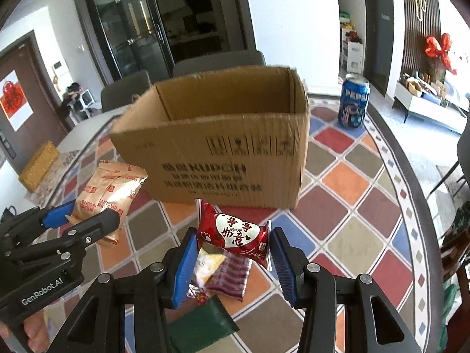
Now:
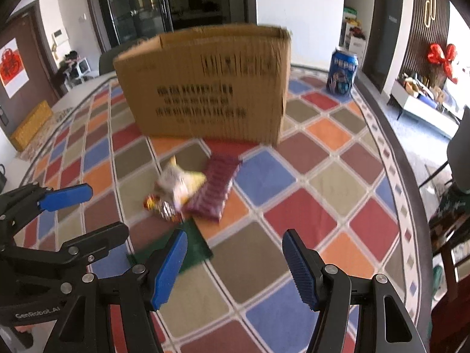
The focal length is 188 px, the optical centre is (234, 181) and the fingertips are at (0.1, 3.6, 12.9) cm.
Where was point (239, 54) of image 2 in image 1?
[251, 135]
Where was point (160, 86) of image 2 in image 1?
[165, 163]
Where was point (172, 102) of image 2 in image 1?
[180, 177]
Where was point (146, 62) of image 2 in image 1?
[143, 139]
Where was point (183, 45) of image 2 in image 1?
[183, 123]
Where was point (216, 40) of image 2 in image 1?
[221, 118]
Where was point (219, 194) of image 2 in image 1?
[241, 271]
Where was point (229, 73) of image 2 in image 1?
[241, 153]
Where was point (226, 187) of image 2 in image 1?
[247, 264]
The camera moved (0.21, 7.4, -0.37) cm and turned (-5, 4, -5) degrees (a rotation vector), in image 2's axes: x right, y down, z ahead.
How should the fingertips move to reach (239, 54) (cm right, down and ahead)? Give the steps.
Match in image 1: (251, 135)
Lens distortion: too large to triangulate
Depth ≈ 15.7 cm
Right of the camera ≈ 0.5 cm
Down from the camera ≈ -12.7 cm
Offset = (right, down, depth) − fingertips = (0.5, -12.7, 15.7) − (0.1, 3.6, 12.9) = (0.4, -16.3, 2.8) cm
Between the fingers? no
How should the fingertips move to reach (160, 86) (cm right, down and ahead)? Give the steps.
Match in image 1: (165, 163)
Lens distortion: too large to triangulate
Depth ≈ 20.4 cm
Right of the camera ≈ -9.5 cm
Down from the camera ≈ -12.1 cm
Offset = (right, down, depth) − fingertips = (-9.5, -12.1, 20.4) − (0.1, 3.6, 12.9) = (-9.6, -15.7, 7.5) cm
Between the fingers? no
